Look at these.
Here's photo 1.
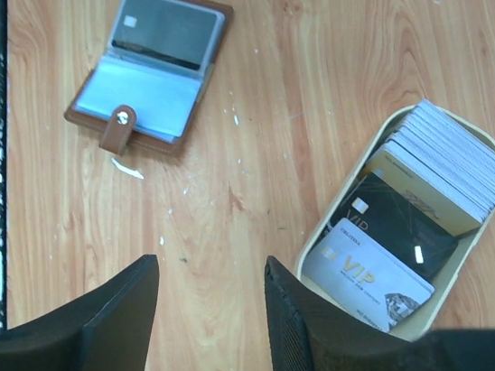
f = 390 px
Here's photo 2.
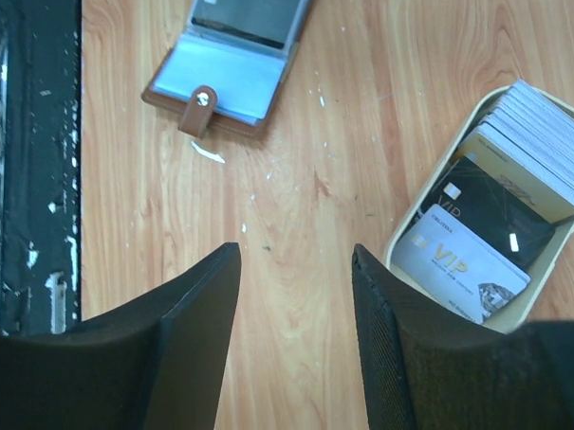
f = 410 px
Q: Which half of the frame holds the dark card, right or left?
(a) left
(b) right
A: (b)
